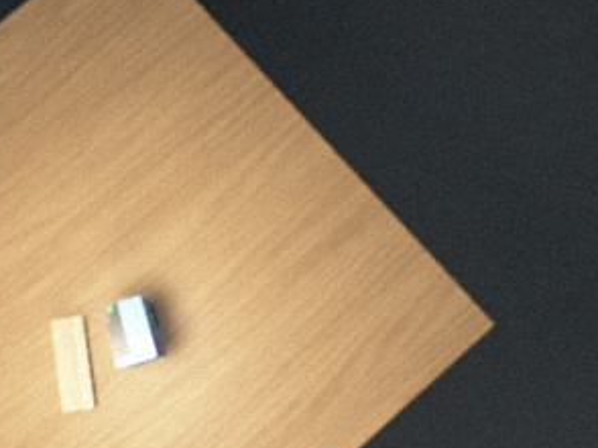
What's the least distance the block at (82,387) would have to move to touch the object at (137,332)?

About 5 centimetres

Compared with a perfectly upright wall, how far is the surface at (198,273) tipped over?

About 90 deg

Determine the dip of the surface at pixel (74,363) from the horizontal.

About 0 deg

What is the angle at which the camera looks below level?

About 77 deg

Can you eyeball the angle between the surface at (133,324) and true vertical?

About 89 deg

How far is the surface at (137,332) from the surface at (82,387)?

About 15 centimetres

